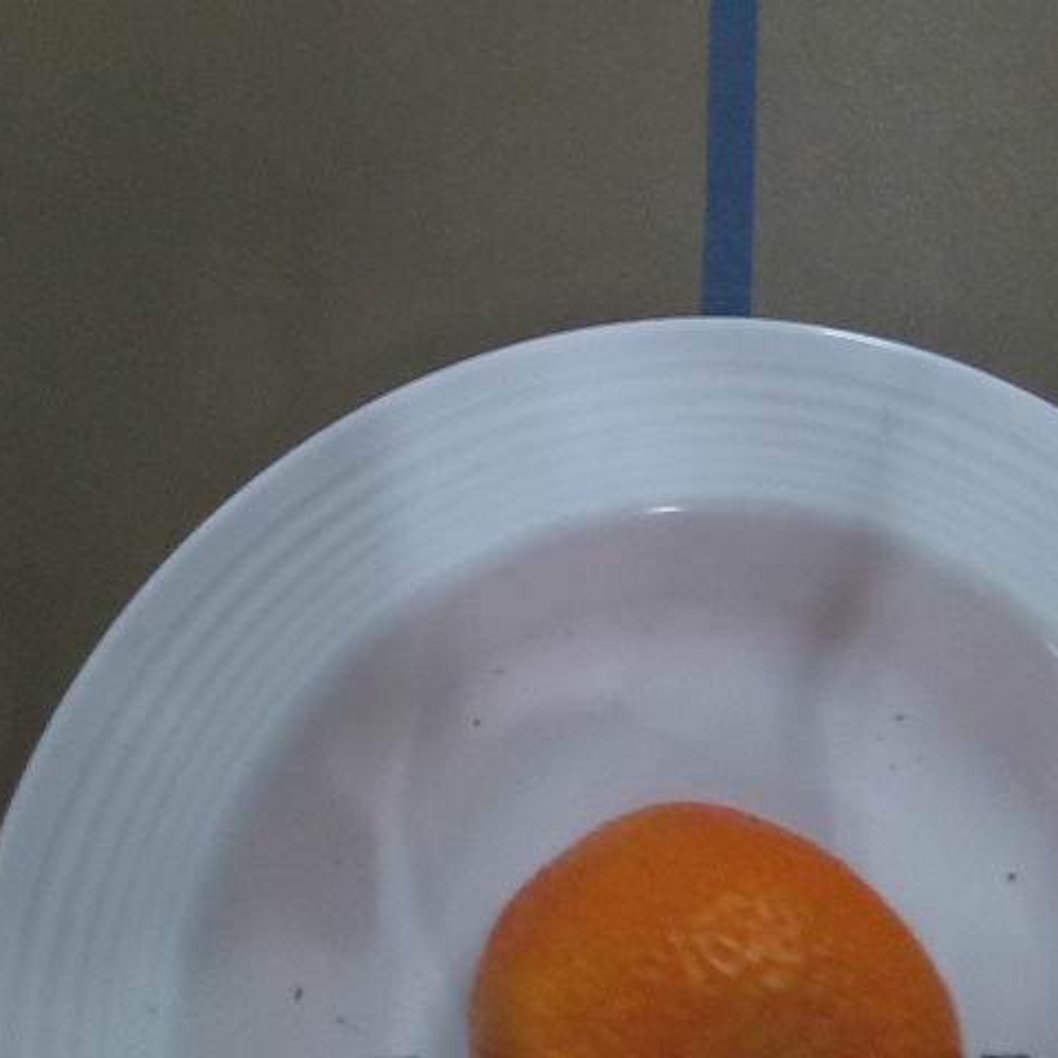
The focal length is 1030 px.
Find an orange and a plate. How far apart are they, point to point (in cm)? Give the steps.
Orange: at (693, 931), depth ≈ 13.5 cm
Plate: at (810, 578), depth ≈ 17.4 cm
Offset across the image ≈ 5.0 cm
Depth offset = 17.4 − 13.5 = 3.9 cm
Distance = √(offset across the image² + depth offset²) = √(5.0² + 3.9²) = 6.3 cm
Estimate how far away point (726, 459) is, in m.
0.169
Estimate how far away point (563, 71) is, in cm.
21.8
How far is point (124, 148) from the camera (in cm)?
21.0
